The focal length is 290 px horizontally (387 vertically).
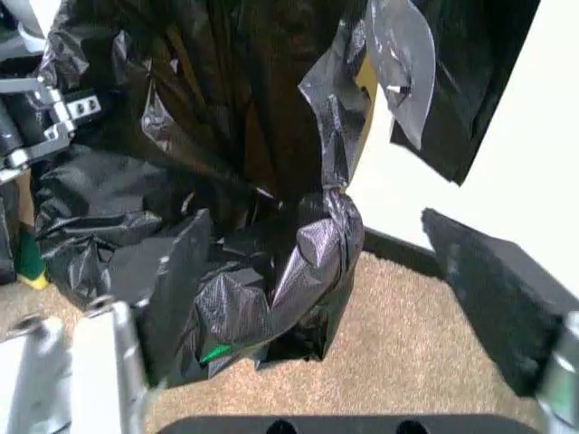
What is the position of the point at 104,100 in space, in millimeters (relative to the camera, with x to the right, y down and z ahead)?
(-156, -78, 253)

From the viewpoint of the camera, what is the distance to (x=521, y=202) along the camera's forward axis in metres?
0.46

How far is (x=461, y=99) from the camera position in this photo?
37.0 cm

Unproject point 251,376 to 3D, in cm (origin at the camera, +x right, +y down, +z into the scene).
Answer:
(-5.6, 20.1, 50.4)

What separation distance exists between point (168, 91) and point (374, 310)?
0.47m

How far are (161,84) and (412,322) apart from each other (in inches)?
20.38

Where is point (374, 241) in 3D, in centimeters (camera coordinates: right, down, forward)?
(19.1, 3.4, 62.2)

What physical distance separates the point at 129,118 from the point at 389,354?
0.49 meters

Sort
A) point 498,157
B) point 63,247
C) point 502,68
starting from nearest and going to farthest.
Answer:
1. point 63,247
2. point 502,68
3. point 498,157

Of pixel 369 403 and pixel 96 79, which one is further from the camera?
pixel 369 403

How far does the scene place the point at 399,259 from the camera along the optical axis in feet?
2.02

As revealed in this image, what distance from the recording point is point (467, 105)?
0.37 m

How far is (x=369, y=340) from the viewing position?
54.1 cm

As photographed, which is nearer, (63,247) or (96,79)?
(63,247)

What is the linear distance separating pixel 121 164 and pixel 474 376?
584 millimetres

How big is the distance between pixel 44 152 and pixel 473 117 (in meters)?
0.45

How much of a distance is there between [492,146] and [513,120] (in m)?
0.04

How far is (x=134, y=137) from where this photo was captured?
267mm

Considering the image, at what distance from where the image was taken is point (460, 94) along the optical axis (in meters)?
0.37

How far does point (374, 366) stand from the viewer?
0.51 m

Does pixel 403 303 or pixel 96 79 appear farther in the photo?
pixel 403 303

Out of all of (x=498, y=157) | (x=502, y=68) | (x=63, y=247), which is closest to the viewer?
(x=63, y=247)

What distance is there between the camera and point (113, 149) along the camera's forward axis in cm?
25.0
